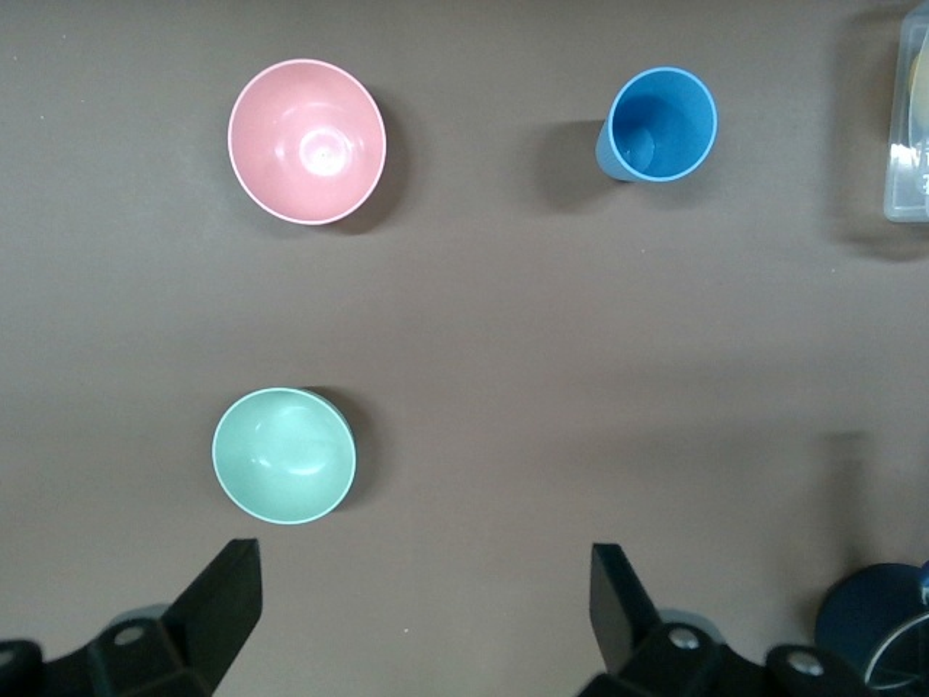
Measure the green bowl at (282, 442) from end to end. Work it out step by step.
Physical size ≈ 13.3 cm
Edge pixels: (212, 455), (354, 455)
Apparent size = 354 − 212 = 142 px
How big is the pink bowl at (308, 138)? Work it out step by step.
Physical size ≈ 13.5 cm
Edge pixels: (307, 60), (307, 224)
Apparent size = 224 − 60 = 164 px
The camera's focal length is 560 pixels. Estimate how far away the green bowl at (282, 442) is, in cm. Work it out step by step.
Distance from the camera = focal length × physical size / apparent size = 560 × 13.3 / 142 = 52.5 cm
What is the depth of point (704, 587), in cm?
59.9
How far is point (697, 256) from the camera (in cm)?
54.3
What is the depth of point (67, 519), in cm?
59.3
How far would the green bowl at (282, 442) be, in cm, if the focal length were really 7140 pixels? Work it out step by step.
Distance from the camera = focal length × physical size / apparent size = 7140 × 13.3 / 142 = 668.7 cm
